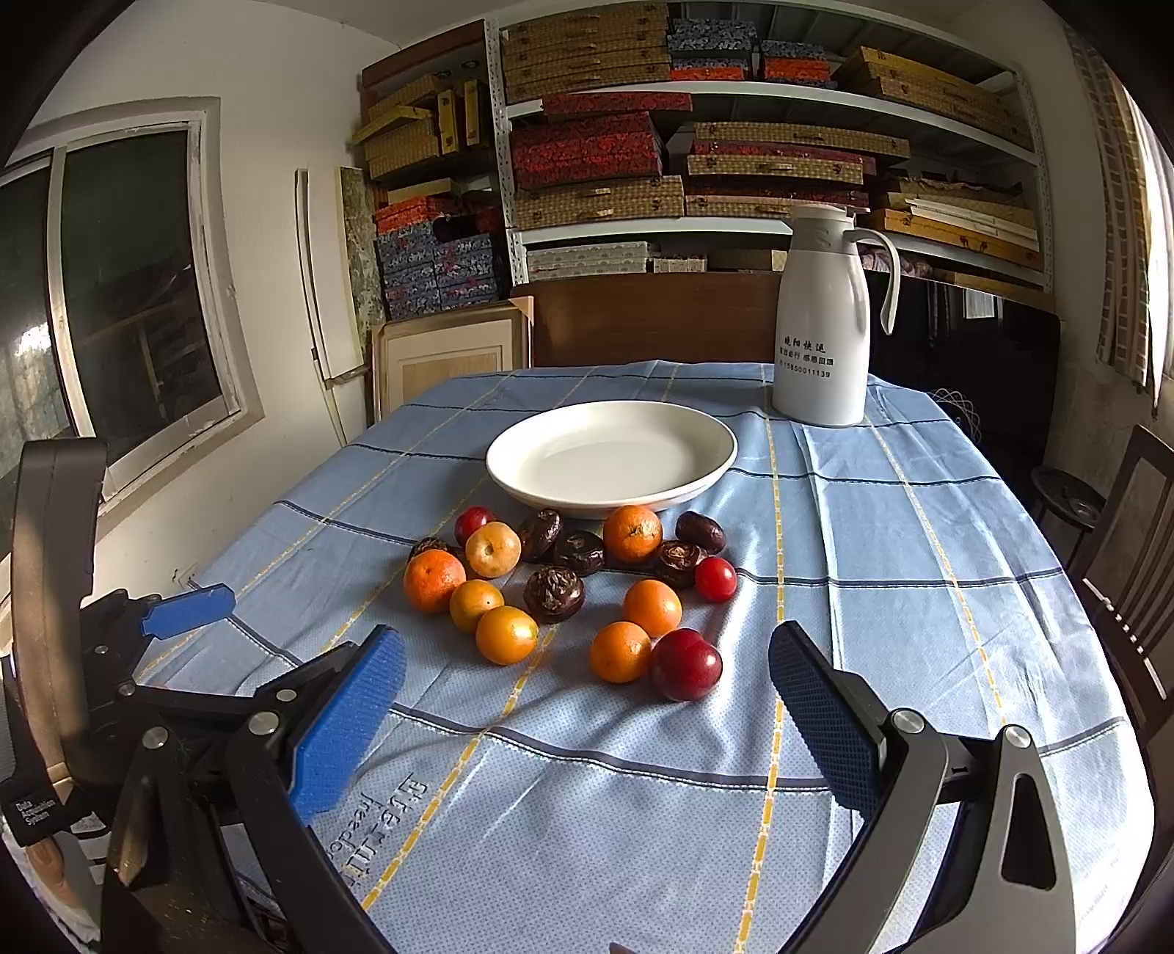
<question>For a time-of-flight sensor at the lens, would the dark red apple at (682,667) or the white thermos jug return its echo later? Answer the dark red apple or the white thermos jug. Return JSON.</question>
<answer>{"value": "the white thermos jug"}</answer>
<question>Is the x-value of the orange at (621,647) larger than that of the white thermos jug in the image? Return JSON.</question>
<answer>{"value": "no"}</answer>
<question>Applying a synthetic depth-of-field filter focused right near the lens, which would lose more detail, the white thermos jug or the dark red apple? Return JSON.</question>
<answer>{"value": "the white thermos jug"}</answer>
